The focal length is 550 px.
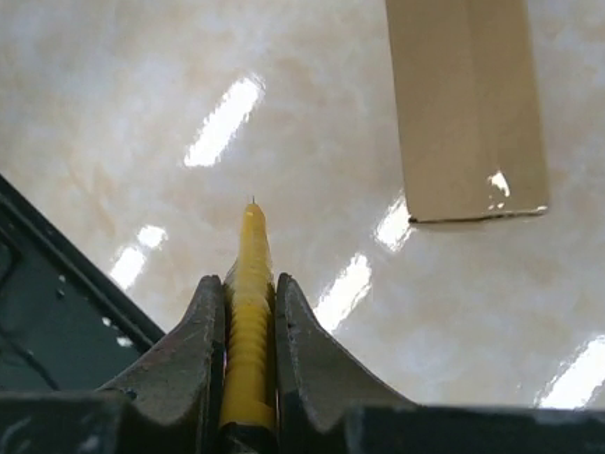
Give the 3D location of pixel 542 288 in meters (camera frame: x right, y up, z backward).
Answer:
(0.124, -0.032, -0.291)

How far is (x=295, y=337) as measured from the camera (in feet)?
0.33

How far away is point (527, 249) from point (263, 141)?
0.16 meters

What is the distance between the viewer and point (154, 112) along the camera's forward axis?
1.147 feet

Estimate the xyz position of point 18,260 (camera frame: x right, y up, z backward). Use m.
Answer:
(-0.197, -0.023, -0.369)

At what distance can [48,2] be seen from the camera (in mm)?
374

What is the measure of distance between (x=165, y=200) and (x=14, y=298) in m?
0.13

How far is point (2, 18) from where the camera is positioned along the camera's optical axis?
38.3 cm

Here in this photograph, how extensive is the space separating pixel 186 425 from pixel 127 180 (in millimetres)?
314

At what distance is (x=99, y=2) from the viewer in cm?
36.3

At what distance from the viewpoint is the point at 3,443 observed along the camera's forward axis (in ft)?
0.10

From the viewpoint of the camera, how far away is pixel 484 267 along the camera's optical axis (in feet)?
0.98

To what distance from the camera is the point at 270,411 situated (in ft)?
0.30

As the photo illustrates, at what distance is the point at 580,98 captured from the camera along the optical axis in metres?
0.29

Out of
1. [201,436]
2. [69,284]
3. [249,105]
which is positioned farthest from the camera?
[69,284]

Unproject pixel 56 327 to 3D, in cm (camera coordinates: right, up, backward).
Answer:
(-16.5, -6.8, -35.8)

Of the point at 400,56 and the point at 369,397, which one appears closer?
the point at 369,397

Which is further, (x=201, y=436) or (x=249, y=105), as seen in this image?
(x=249, y=105)

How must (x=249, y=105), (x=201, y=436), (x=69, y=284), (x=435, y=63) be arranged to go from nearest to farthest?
(x=201, y=436) → (x=435, y=63) → (x=249, y=105) → (x=69, y=284)

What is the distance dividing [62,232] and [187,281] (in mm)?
100

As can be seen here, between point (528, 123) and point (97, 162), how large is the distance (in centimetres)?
26.5

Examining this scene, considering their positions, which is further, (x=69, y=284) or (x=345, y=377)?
(x=69, y=284)
